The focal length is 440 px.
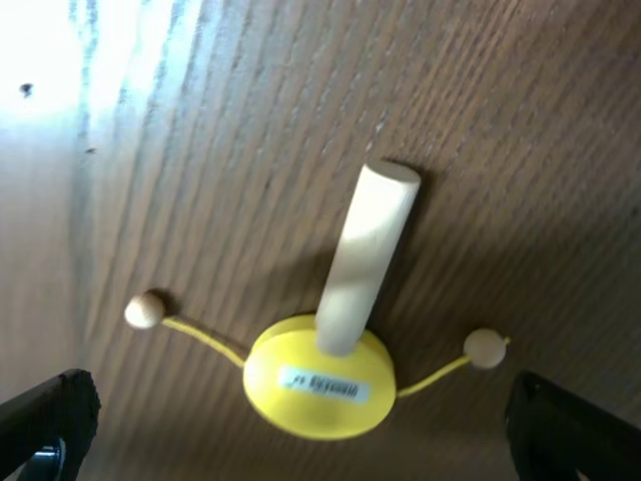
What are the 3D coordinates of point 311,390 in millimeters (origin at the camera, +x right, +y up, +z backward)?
(-3, -50, -144)

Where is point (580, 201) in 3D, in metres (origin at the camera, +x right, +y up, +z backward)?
(0.071, 0.011, -0.122)

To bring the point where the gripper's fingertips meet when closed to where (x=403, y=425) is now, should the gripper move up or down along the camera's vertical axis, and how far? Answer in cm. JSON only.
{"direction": "down", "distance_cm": 3.4}

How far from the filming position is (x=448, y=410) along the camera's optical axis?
15.5cm

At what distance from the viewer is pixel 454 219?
126mm

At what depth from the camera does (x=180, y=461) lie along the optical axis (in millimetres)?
179

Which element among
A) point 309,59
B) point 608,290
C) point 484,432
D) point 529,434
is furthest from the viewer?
point 484,432

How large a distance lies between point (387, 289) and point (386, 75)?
6.3 cm

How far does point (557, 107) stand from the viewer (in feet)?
0.369

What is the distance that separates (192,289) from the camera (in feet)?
0.468

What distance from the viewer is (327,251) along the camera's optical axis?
0.133 m

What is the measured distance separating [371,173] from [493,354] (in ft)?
0.234

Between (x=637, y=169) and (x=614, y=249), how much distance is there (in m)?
0.023

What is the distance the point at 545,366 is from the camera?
144mm

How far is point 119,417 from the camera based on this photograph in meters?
0.171

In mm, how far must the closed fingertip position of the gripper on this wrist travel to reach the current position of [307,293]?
48

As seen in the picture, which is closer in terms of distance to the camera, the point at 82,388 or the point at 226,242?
the point at 82,388

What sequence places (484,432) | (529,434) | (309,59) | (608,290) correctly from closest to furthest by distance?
(529,434) → (309,59) → (608,290) → (484,432)

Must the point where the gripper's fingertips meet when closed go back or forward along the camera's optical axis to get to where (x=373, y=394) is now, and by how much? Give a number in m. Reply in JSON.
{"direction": "forward", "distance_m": 0.048}

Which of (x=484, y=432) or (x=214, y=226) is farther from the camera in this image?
(x=484, y=432)

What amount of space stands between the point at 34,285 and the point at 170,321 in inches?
2.02

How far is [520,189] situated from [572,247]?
2.4 cm

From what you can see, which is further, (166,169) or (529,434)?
(166,169)

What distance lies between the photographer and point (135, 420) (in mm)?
171

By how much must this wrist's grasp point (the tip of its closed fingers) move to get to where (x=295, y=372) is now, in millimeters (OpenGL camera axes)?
(-2, -9, -47)

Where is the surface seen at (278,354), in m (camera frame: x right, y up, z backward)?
(-0.014, -0.037, -0.140)

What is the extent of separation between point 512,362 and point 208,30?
0.445ft
